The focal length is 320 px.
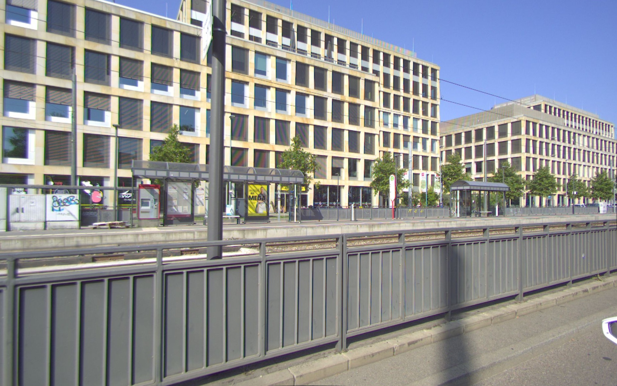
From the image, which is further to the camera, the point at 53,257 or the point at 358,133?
the point at 358,133

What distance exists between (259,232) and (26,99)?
27.3m

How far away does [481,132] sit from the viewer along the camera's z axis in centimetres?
7422

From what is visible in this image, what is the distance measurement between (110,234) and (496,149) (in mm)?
78665

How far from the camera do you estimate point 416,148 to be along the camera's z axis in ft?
217

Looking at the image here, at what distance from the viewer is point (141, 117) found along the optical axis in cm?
3117

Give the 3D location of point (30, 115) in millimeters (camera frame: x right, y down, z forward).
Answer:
(-24026, -6526, 27078)

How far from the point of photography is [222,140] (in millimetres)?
34996

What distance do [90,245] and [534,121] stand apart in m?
83.6

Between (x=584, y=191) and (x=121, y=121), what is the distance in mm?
91520

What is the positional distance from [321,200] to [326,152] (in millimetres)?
6084

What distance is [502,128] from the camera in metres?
70.4

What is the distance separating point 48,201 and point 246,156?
23.9m

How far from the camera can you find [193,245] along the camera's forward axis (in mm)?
10056

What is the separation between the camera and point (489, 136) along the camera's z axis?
72692 millimetres

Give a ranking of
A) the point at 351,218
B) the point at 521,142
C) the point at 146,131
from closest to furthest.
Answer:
the point at 351,218, the point at 146,131, the point at 521,142

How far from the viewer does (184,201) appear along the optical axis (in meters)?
16.2

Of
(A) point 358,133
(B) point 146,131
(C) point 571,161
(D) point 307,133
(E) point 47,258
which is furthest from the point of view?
(C) point 571,161

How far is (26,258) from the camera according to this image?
26.2ft

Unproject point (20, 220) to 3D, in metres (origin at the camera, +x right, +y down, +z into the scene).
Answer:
(-11.85, 1.00, 12.93)

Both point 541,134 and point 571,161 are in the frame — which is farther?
point 571,161

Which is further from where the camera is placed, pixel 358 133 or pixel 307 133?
pixel 358 133

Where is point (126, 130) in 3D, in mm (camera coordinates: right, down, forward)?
(-17725, -5963, 30365)
